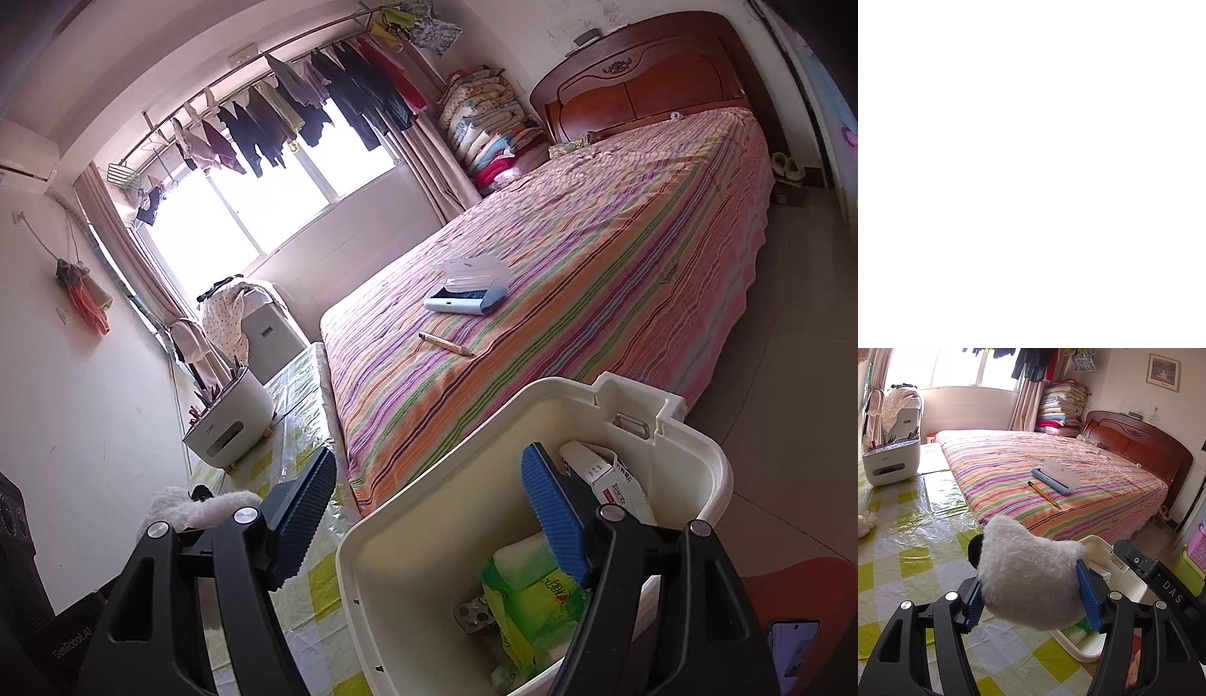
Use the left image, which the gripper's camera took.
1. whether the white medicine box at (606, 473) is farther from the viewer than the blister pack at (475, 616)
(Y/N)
N.
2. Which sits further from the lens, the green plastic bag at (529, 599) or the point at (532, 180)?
point at (532, 180)
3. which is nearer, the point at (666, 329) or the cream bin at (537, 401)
cream bin at (537, 401)
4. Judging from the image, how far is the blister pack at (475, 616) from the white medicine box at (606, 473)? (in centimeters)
19.8
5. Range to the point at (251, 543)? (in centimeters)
6.7
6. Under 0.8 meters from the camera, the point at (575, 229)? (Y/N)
Y.
